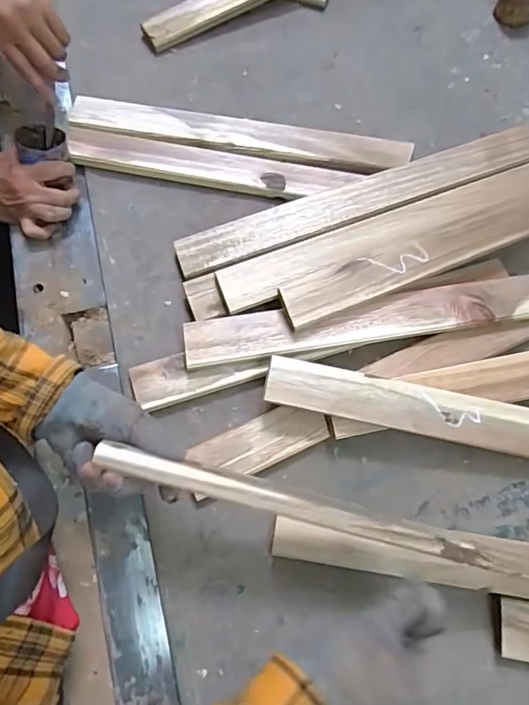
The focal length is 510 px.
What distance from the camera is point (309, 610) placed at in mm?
493

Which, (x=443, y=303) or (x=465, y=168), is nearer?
(x=443, y=303)

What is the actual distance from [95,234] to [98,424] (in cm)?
29.8

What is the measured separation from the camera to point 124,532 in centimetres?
50.5

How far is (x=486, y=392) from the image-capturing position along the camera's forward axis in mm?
541

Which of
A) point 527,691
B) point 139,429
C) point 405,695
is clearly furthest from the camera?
point 527,691

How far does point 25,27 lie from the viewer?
1.630 ft

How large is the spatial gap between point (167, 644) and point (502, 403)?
0.402 metres

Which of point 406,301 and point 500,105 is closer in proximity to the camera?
point 406,301

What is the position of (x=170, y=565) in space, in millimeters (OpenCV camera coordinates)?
(-91, 206, 500)

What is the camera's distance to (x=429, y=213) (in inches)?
23.40

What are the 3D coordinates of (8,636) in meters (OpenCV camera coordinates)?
(-0.175, 0.194, 0.357)

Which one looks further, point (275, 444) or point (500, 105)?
point (500, 105)

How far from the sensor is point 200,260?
1.928 feet

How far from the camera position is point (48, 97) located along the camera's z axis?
1.862 ft

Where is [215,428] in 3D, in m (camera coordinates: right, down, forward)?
(-0.051, 0.080, 0.538)

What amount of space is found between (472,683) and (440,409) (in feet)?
0.832

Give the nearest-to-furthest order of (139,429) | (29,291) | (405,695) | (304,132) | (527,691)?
(405,695), (139,429), (527,691), (29,291), (304,132)

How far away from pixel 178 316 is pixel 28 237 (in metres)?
0.209

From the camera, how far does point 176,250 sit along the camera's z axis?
59.5 centimetres

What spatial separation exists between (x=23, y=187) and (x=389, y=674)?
0.589 meters

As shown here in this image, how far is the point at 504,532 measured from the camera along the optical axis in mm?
525

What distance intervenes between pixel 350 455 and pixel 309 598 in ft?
0.470
